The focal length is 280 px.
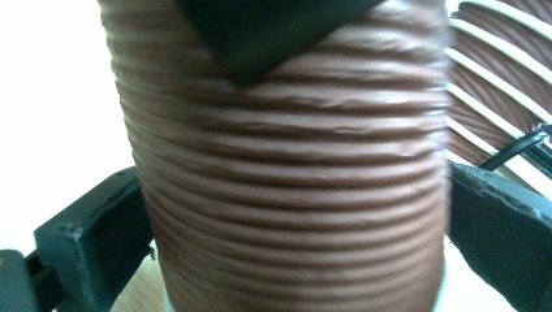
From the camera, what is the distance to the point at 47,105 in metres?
0.15

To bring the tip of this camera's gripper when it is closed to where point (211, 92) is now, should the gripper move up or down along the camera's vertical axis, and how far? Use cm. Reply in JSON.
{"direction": "up", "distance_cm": 1.8}

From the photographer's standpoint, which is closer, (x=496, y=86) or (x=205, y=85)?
(x=205, y=85)

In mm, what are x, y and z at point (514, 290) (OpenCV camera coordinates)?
(54, 31, 64)

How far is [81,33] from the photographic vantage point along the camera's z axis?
20.8cm

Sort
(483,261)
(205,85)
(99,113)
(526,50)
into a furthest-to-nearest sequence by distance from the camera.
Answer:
(99,113) > (526,50) > (483,261) > (205,85)

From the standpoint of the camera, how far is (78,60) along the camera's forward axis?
185 millimetres

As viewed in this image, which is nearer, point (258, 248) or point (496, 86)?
point (258, 248)

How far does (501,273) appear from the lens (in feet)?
0.22

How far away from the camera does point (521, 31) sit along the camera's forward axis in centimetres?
13.8

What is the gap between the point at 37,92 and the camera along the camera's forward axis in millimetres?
148

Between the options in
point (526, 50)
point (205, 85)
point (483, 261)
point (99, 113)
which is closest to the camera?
point (205, 85)

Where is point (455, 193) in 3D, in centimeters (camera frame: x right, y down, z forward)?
(4.7, 1.0, 7.4)

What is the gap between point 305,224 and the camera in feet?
0.18

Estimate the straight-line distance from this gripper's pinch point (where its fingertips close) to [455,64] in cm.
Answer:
11.7

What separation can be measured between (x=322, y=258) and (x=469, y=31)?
0.16 m

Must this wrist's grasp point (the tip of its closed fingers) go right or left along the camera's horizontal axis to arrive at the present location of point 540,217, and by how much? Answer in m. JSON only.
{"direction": "right", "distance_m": 0.045}

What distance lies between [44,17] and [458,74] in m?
0.27

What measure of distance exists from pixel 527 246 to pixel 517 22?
0.13m

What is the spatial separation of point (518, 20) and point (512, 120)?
0.05 meters

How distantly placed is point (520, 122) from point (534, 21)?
51 mm

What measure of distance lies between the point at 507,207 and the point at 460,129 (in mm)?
115

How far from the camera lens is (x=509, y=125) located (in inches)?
6.05

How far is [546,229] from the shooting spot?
0.06 m

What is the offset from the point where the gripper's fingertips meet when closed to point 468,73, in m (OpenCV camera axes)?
(0.096, -0.051, 0.040)

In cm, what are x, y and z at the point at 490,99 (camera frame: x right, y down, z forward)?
(11.5, -3.0, 15.1)

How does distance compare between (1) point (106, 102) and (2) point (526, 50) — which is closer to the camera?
(2) point (526, 50)
